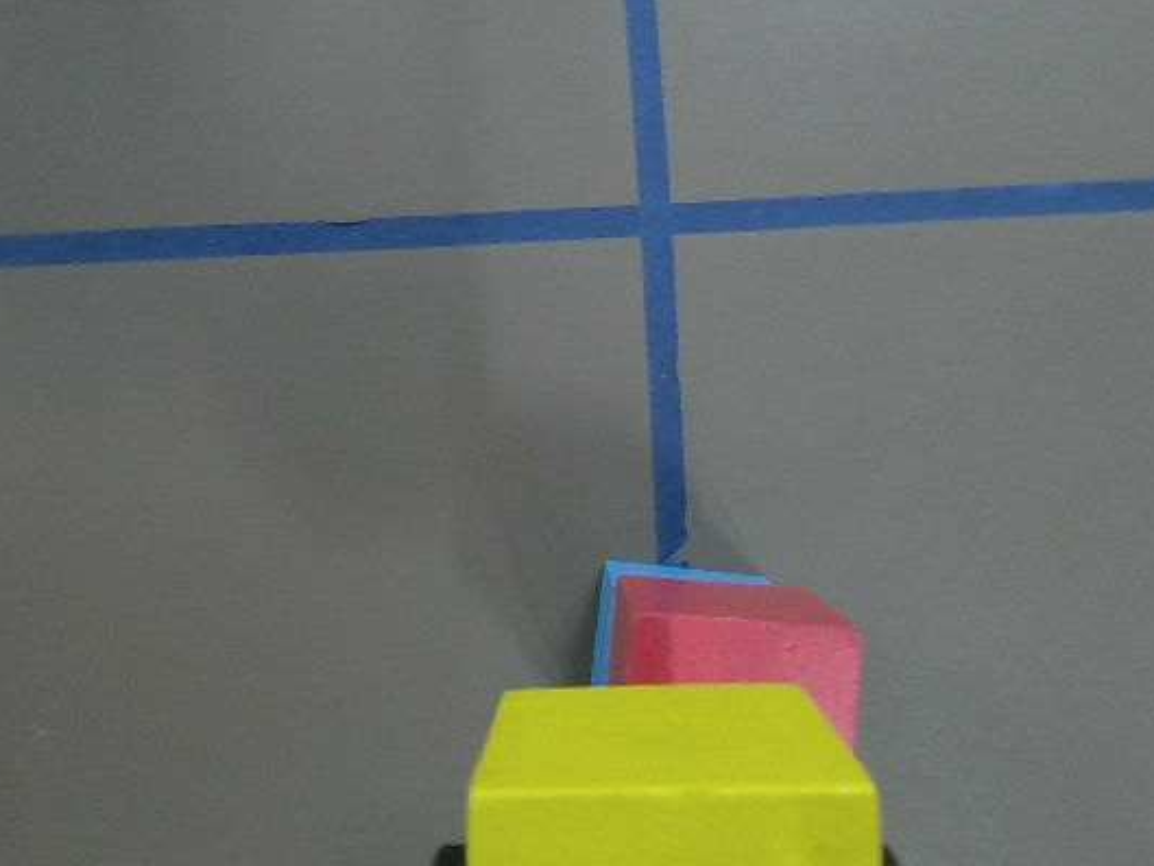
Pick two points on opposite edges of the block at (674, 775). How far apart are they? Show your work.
True span ≈ 5.2 cm
Edge pixels: (474, 775), (867, 775)
Span in the image = 867 - 474 = 393 px
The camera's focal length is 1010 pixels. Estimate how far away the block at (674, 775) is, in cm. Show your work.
Distance from the camera = focal length * true span / span in the image = 1010 * 5.2 / 393 = 13.4 cm
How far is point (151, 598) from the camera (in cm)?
30.6
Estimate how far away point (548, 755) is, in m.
0.142
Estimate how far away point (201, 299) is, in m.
0.310
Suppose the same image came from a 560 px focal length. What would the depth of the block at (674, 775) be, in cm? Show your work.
Distance from the camera = focal length * true span / span in the image = 560 * 5.2 / 393 = 7.4 cm
